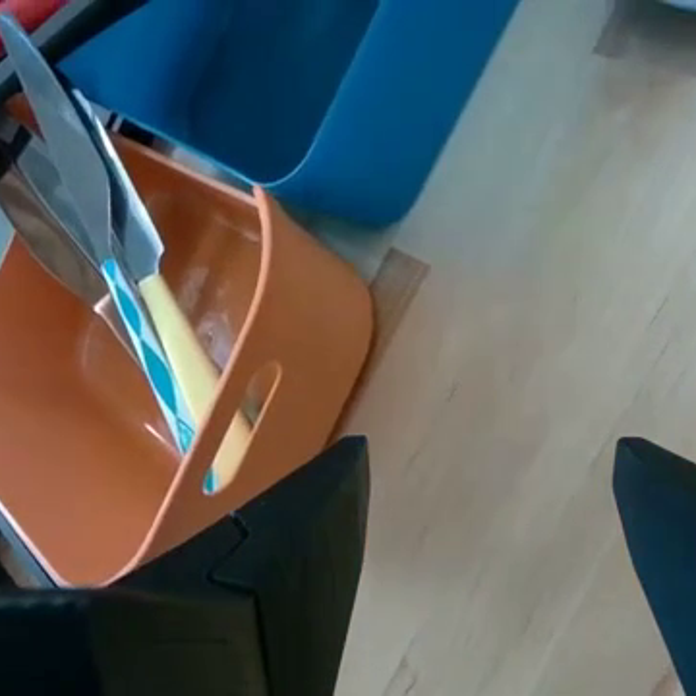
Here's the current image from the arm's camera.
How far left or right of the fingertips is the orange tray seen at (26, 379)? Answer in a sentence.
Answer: Measured sideways from the fingers, the position of the orange tray is 22 centimeters to the left.
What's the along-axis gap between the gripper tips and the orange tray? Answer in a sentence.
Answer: In the pointing direction, the distance still to close between the jaws and the orange tray is 19 centimeters.
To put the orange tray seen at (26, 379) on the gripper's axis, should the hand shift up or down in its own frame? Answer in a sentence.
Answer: In the gripper frame, the vertical direction toward the orange tray seen at (26, 379) is down.
